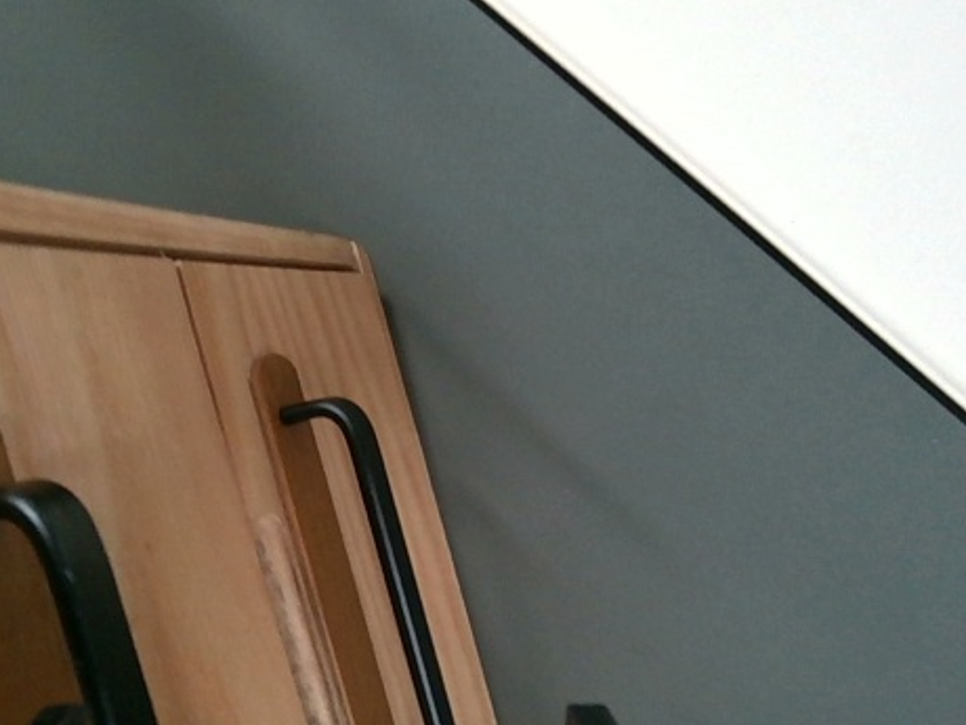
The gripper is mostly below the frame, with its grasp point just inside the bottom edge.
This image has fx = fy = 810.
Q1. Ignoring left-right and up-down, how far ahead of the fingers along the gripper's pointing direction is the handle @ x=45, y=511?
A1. 19 millimeters

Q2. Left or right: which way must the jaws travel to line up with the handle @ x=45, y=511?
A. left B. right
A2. A

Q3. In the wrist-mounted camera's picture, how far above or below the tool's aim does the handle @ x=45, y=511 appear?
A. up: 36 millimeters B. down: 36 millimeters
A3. A

